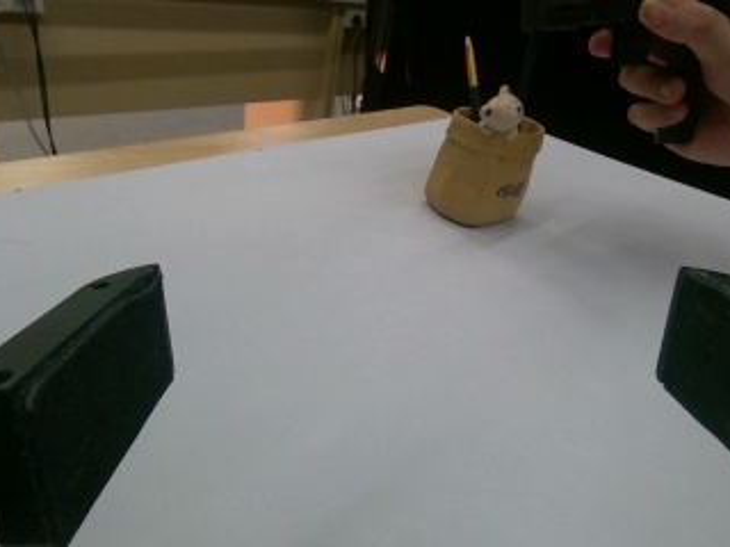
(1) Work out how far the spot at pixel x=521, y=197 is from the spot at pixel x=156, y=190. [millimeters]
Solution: 284
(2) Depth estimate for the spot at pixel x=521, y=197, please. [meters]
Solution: 0.403
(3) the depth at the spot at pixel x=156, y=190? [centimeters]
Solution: 36.4
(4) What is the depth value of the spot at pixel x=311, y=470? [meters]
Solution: 0.191
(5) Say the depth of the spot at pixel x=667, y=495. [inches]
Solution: 8.3
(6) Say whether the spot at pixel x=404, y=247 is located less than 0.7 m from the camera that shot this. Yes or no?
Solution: Yes
